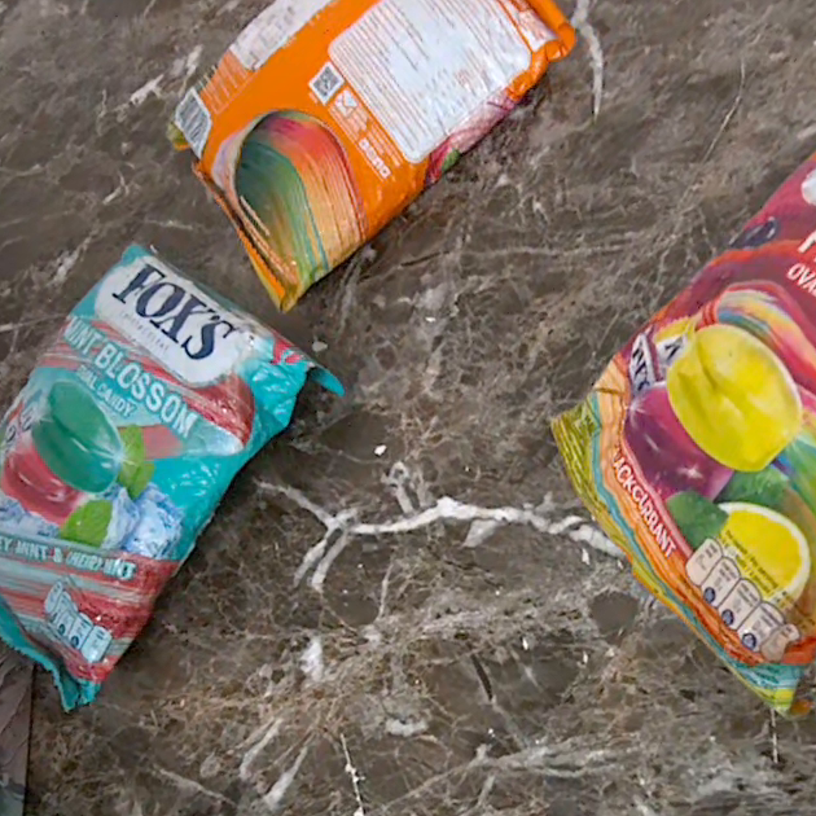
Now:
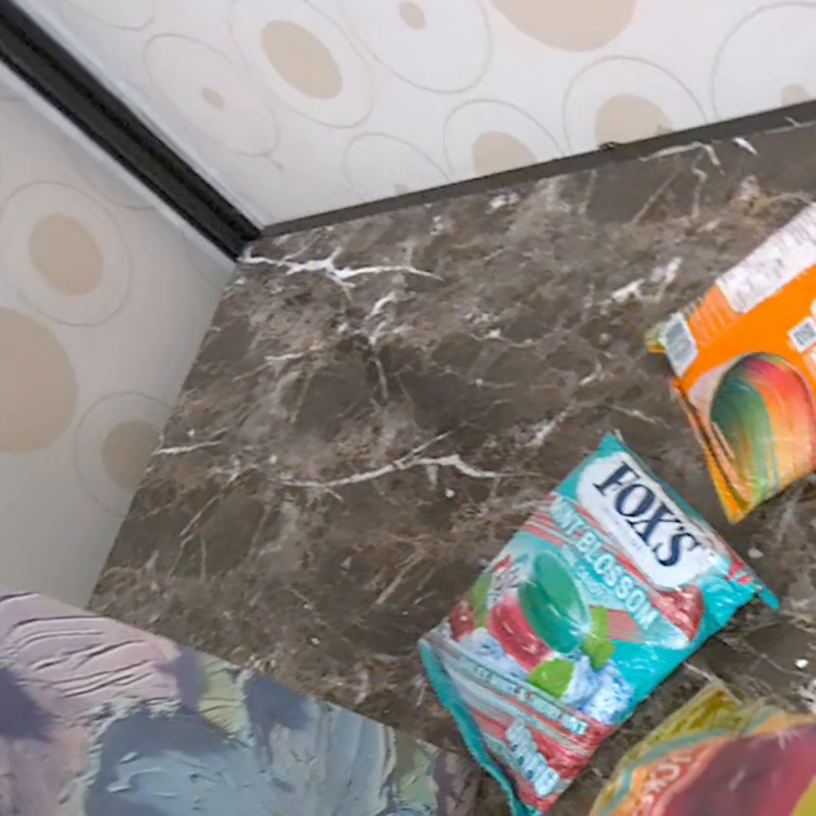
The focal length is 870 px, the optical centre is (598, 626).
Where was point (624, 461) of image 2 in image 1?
[148, 264]
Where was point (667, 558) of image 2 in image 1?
[200, 351]
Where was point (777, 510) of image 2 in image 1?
[336, 295]
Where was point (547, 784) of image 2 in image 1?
[97, 647]
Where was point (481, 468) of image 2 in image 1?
out of view
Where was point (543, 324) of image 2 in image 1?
[51, 145]
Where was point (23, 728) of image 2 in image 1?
out of view
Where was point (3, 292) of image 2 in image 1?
out of view
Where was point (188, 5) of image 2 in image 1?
out of view
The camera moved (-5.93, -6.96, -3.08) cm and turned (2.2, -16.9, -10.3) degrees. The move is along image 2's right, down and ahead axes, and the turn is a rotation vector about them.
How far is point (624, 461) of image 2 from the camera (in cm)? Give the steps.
Match in image 1: (148, 264)
Lens distortion: small, but non-square pixels can throw off triangulation
Depth ≈ 42.6 cm
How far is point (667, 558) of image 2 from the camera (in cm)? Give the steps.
Match in image 1: (200, 351)
Lens distortion: small, but non-square pixels can throw off triangulation
Depth ≈ 37.8 cm
